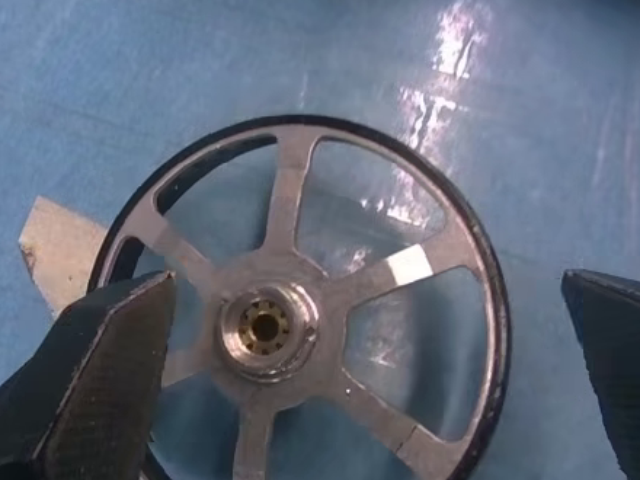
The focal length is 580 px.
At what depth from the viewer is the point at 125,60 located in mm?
145

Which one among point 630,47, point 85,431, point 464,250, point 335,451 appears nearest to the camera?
point 85,431

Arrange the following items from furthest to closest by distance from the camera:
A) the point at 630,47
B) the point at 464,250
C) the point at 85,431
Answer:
the point at 630,47
the point at 464,250
the point at 85,431

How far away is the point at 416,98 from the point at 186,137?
5.9 cm

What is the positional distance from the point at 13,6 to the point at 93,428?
0.419 feet

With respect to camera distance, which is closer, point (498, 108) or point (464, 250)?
point (464, 250)

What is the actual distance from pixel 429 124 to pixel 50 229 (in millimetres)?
97

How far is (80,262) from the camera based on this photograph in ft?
0.44

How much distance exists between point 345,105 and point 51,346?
0.10 metres

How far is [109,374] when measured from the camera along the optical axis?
0.07 meters

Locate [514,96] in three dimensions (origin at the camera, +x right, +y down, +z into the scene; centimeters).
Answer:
(5.0, -3.7, 14.8)

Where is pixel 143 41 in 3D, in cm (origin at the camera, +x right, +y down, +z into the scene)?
(-4.6, -5.2, 14.6)

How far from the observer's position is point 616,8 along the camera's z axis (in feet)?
0.50

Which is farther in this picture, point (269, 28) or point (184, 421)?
point (269, 28)

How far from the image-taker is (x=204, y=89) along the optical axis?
0.474 ft

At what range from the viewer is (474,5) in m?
0.15

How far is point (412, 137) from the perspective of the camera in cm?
14.4

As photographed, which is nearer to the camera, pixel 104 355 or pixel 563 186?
pixel 104 355

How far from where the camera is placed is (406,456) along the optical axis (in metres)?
0.10

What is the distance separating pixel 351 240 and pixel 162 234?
0.149 feet

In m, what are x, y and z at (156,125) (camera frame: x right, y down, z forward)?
(-0.041, -0.029, 0.142)

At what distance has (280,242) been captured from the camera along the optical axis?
0.368 feet

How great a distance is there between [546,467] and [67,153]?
13.7 centimetres
